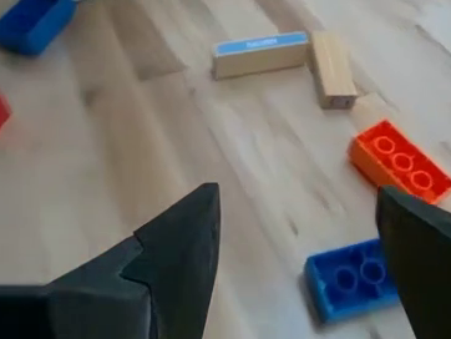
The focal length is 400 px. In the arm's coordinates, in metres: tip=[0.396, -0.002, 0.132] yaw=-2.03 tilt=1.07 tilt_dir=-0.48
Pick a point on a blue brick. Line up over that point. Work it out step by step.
Blue brick: at (351, 278)
Going straight down, the gripper lands at: (276, 333)
Error right in the picture: about 0.039 m
Error up in the picture: about 0.023 m
Picture right, in the arm's axes = (cos(yaw), sin(yaw)) = (cos(-2.03), sin(-2.03)) = (-0.443, -0.896)
Picture up, in the arm's axes = (-sin(yaw), cos(yaw)) = (0.896, -0.443)
Move = error right * picture right + error up * picture up = 0.039 * (-0.443, -0.896) + 0.023 * (0.896, -0.443) = (0.003, -0.045) m
Goal = tip + move = (0.396, -0.002) + (0.003, -0.045) = (0.399, -0.047) m
Length of the move = sqrt(0.003^2 + (-0.045)^2) = 0.045 m
Lined up before the move (within 0.02 m)? 0.045 >= 0.02, so no
